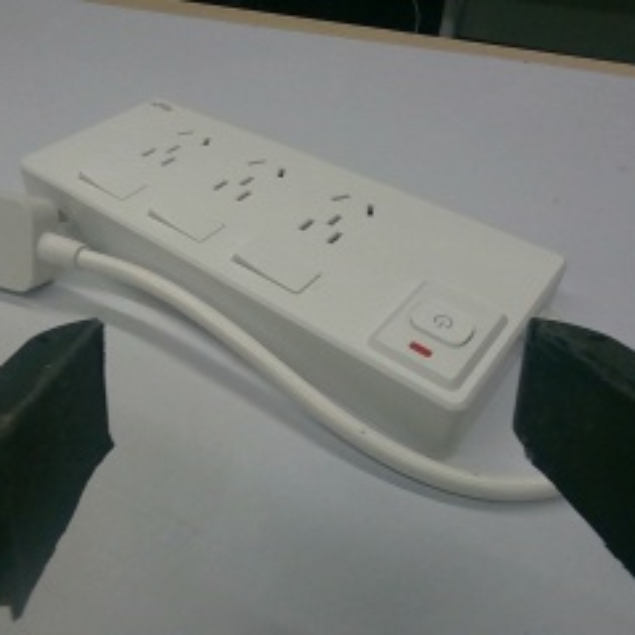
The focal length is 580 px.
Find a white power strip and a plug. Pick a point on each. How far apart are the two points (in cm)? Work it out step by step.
White power strip: at (384, 292), depth ≈ 18.9 cm
Plug: at (3, 220), depth ≈ 21.4 cm
Offset across the image ≈ 13.9 cm
Depth offset = 21.4 - 18.9 = 2.5 cm
Straight-line distance = √(offset across the image² + depth offset²) = √(13.9² + 2.5²) = 14.1 cm
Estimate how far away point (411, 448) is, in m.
0.171
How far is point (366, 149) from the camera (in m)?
0.313
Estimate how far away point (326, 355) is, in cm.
17.7
